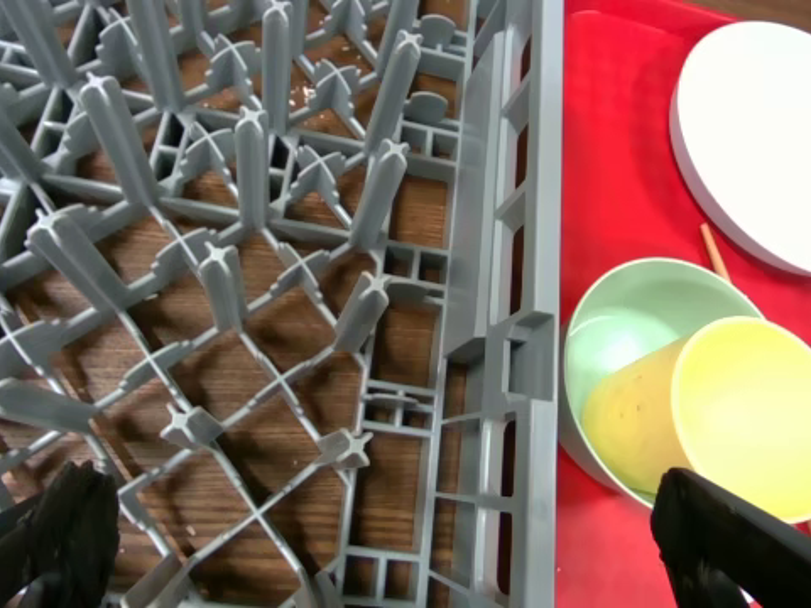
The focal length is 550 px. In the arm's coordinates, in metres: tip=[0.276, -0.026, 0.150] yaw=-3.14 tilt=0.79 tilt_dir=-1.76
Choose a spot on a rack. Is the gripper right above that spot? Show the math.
Rack: pixel (511, 254)
Spot straight below the gripper: (313, 489)
Error right in the picture ≈ 0.073 m
Error up in the picture ≈ 0.096 m
Picture right, in the arm's axes = (cos(yaw), sin(yaw)) = (cos(-3.14), sin(-3.14)) = (-1.000, -0.002)
Picture up, in the arm's axes = (-sin(yaw), cos(yaw)) = (0.002, -1.000)
Move = error right * picture right + error up * picture up = 0.073 * (-1.000, -0.002) + 0.096 * (0.002, -1.000) = (-0.073, -0.096) m
Target = tip + move = (0.276, -0.026) + (-0.073, -0.096) = (0.203, -0.122) m
Length of the move = sqrt((-0.073)^2 + (-0.096)^2) = 0.121 m
Lined up (within 0.02 m)? 0.121 >= 0.02, so no
